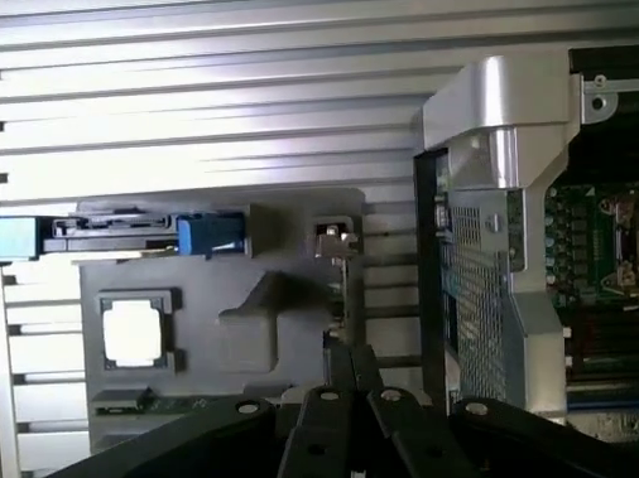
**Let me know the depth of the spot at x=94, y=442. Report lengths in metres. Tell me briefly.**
The spot at x=94, y=442 appears at a camera distance of 0.380 metres.

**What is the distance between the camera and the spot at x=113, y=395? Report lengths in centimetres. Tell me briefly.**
The spot at x=113, y=395 has a depth from the camera of 36.8 centimetres.

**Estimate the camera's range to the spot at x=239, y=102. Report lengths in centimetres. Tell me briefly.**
Looking through the camera, the spot at x=239, y=102 is about 36.8 centimetres away.

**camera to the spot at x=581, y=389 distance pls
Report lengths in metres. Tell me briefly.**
From where the picture was taken, the spot at x=581, y=389 is about 0.369 metres away.

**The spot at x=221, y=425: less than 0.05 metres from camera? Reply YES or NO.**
NO.

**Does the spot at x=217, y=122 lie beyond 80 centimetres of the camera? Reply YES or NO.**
NO.

